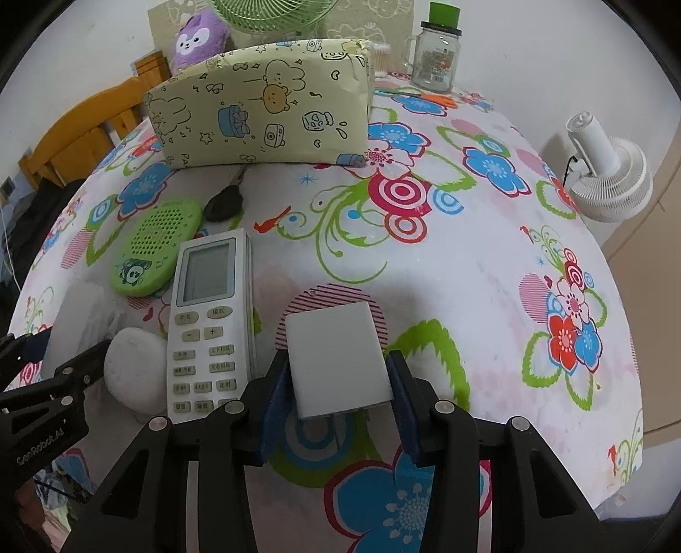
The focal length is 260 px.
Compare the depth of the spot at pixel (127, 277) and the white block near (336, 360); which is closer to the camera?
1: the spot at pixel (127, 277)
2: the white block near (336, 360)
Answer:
2
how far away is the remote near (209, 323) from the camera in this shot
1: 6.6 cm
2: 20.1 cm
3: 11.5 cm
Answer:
3
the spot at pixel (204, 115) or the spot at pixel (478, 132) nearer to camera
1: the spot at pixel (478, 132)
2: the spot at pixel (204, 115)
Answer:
2
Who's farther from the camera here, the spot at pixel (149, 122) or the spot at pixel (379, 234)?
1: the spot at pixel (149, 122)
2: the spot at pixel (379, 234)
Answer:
1
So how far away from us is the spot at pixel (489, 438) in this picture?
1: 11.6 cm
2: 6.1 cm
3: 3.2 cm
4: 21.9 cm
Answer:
2
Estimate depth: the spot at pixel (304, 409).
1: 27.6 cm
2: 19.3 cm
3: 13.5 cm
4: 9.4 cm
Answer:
4
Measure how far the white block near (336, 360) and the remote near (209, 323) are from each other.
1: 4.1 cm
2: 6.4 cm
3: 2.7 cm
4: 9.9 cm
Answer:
2
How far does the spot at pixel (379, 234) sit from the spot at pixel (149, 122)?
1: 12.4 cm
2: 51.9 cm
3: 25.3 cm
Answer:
2
